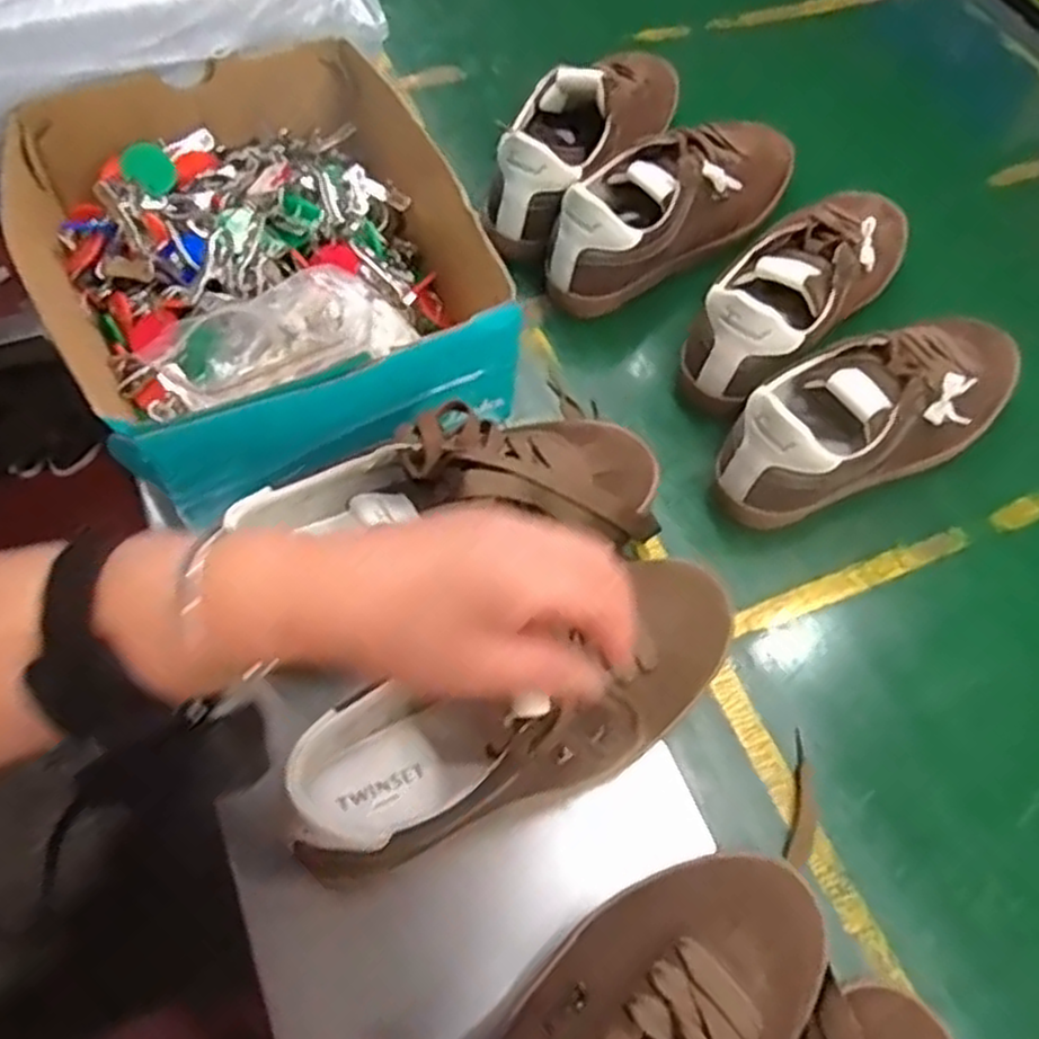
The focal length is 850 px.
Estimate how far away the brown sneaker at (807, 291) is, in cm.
65.0
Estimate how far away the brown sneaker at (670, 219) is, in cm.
68.8
